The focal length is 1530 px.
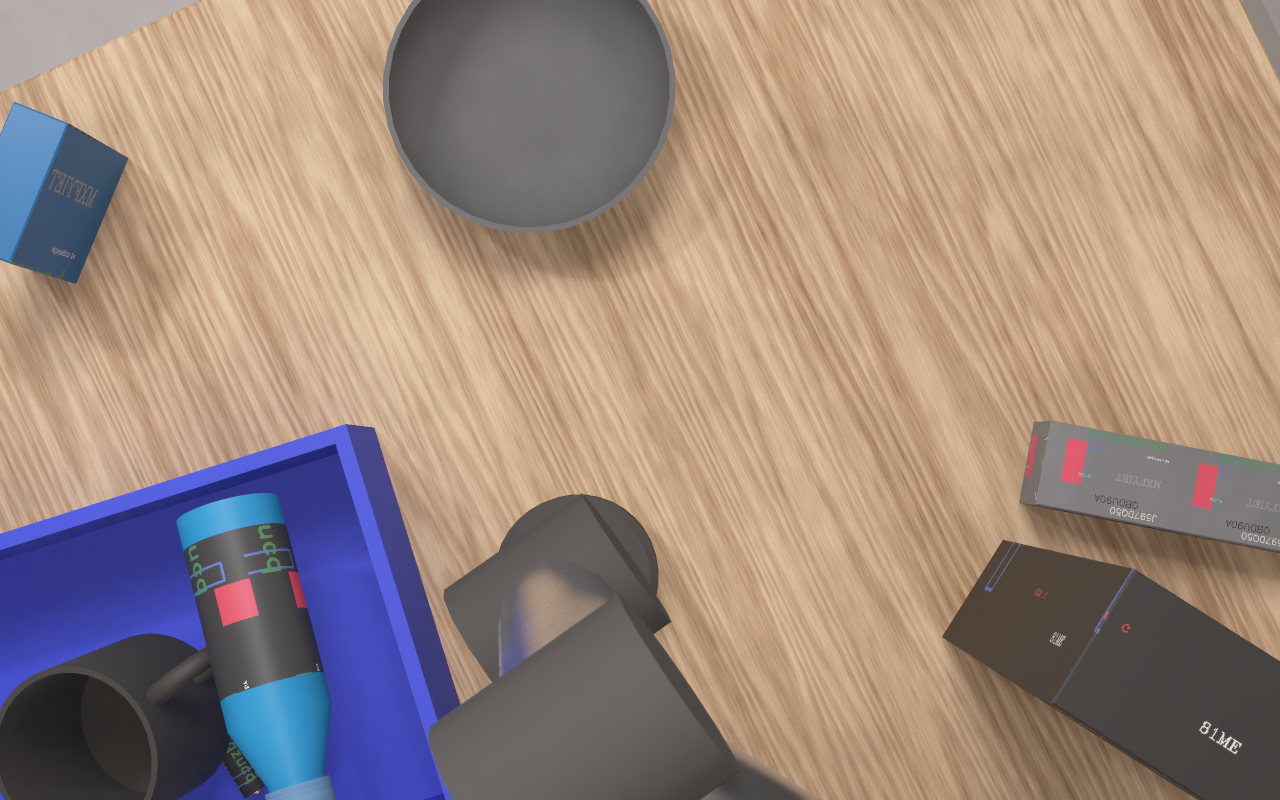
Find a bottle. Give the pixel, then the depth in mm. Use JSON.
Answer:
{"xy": [260, 641], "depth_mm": 691}

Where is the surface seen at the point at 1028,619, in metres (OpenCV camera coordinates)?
(0.170, 0.096, 0.671)

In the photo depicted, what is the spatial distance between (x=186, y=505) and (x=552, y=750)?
17.17 inches

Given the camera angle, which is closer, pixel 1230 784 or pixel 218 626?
pixel 1230 784

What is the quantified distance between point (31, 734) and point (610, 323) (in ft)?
1.16

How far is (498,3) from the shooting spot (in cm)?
80.0

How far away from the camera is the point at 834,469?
80.2 cm

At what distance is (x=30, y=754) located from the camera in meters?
0.75

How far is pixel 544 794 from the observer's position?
0.42m

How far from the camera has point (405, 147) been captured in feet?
2.54

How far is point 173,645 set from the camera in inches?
30.42

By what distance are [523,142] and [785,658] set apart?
304 millimetres

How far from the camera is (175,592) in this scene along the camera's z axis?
800mm

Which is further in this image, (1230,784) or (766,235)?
(766,235)

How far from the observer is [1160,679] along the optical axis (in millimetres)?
578

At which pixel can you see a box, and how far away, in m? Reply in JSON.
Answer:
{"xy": [52, 192], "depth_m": 0.740}

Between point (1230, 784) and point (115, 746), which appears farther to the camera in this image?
point (115, 746)

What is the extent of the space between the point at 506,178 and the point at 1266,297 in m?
0.40

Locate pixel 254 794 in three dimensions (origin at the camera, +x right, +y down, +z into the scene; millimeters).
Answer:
(-198, 203, 786)
